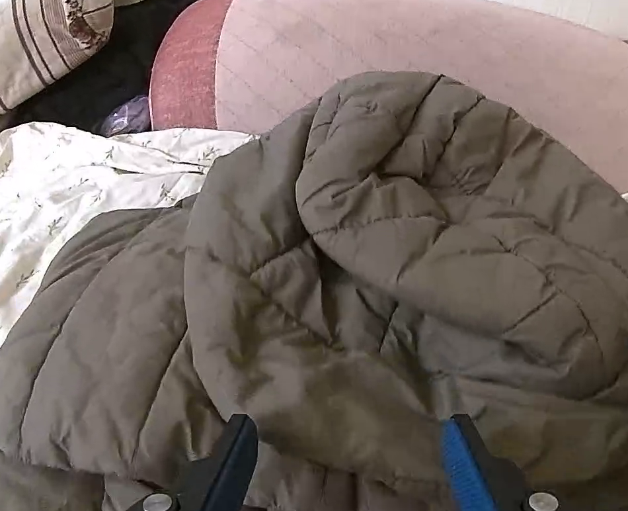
At which pixel can you see the black cloth, and how far away, in m? Write "absent" for anything that's not in the picture.
Answer:
column 116, row 60, 0.463 m
Need depth of the pink headboard located at column 420, row 53 from the camera. [m]
Write "absent" for anything that's not in the picture.
Answer:
0.384 m
Depth to the point at column 482, row 70, please. [m]
Answer:
0.382 m
Which one is closer up, the point at column 77, row 32 or the point at column 56, row 420?
Answer:
The point at column 56, row 420
